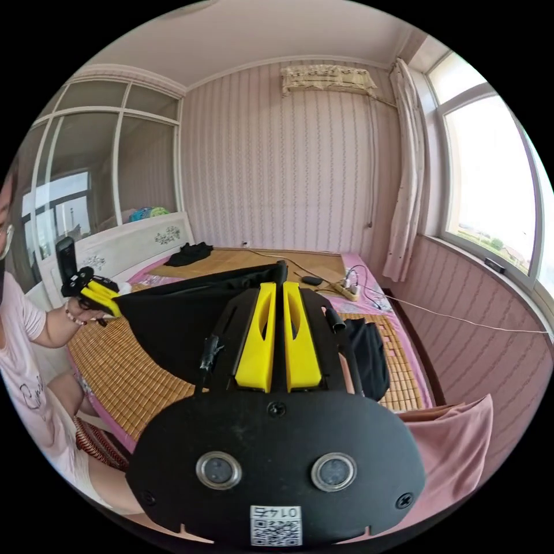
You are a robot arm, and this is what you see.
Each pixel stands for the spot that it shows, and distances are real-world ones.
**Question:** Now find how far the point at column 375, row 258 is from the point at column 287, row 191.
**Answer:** approximately 116 centimetres

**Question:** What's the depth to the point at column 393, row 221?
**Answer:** approximately 113 centimetres

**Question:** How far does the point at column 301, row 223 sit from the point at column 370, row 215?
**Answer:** approximately 71 centimetres

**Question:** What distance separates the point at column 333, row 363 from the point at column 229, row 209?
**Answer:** approximately 196 centimetres

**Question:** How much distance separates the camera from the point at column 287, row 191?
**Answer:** approximately 149 centimetres

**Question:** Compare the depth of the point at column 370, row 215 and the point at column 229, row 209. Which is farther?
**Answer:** the point at column 229, row 209

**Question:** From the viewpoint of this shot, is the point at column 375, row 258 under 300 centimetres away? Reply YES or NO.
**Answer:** YES

